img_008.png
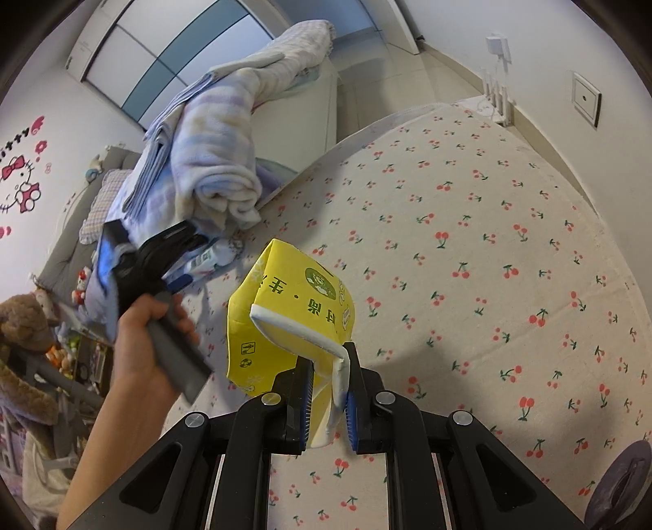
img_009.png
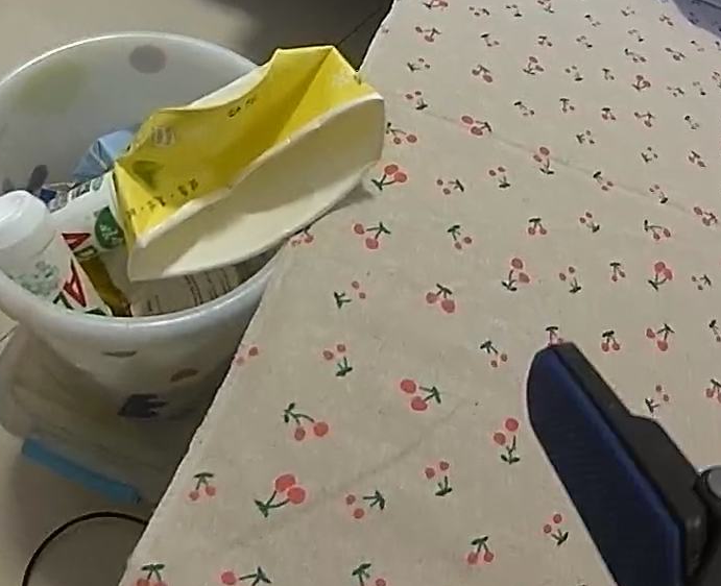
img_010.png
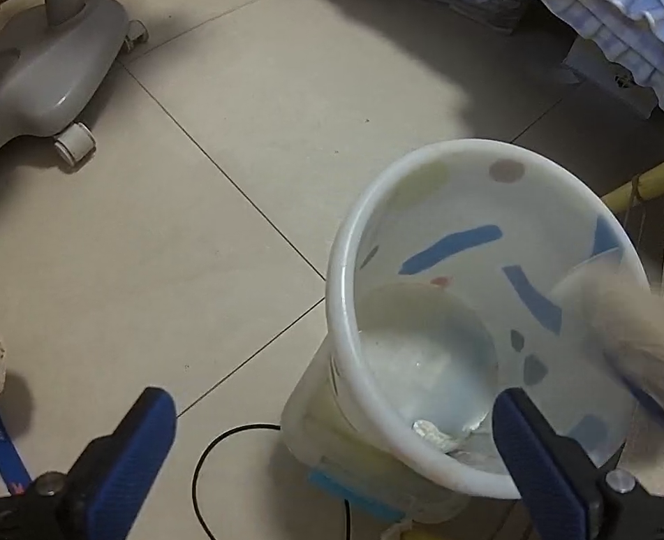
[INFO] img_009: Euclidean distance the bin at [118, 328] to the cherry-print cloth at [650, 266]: 10.2 inches
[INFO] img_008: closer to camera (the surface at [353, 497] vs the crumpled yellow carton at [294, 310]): the crumpled yellow carton at [294, 310]
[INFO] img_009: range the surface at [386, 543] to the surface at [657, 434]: 6.0 inches
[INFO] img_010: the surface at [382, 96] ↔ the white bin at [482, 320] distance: 17.6 inches
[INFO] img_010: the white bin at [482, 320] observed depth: 14.2 inches
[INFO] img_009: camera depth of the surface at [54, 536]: 18.1 inches
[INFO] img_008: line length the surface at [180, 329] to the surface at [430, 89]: 52.2 inches
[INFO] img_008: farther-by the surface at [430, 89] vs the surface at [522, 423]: 28.7 inches
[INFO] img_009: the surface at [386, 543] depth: 8.7 inches
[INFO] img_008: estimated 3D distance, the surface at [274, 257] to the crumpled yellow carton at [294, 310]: 0.9 inches
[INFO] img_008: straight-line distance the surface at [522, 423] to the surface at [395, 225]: 8.3 inches
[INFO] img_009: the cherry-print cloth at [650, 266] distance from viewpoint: 12.3 inches
